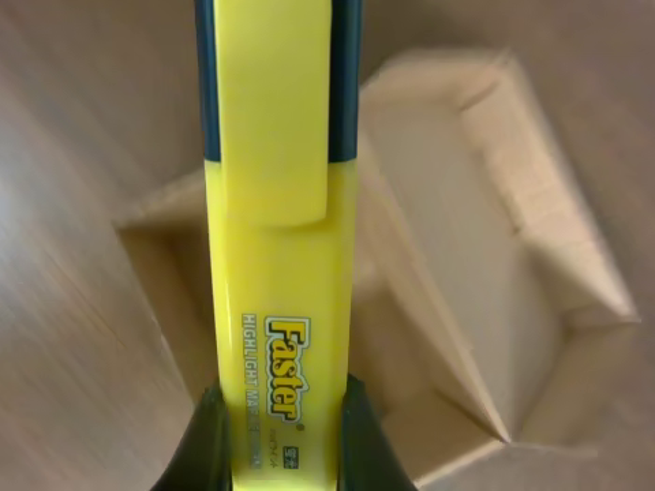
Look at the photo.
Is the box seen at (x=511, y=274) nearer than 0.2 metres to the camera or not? no
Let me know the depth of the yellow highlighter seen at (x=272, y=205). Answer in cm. Its depth is about 6.5 centimetres.
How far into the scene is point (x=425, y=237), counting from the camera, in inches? It's about 9.6 inches away.
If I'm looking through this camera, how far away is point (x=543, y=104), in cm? Estimated at 35.0 centimetres.
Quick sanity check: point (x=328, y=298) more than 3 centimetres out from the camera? yes
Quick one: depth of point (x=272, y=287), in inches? It's 2.7 inches away.
